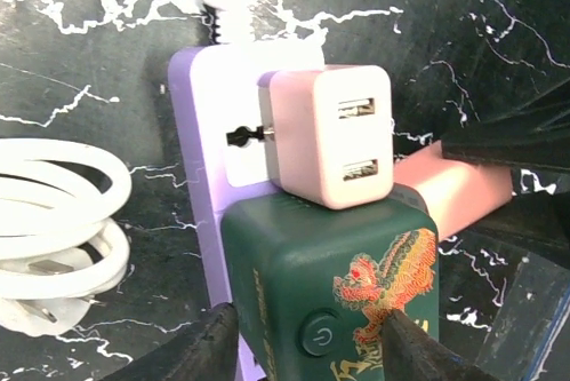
Reading the image from its left edge, does the plug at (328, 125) come later than the purple power strip? Return JSON.
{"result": "yes"}
Suppose the purple power strip is to be moved into the plug's column of the photo. Is the needed shift toward the left? Return JSON.
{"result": "no"}
Which of the green adapter or the plug would a wiper moving downward from the image's top border reach sooner? Return JSON.
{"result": "the plug"}
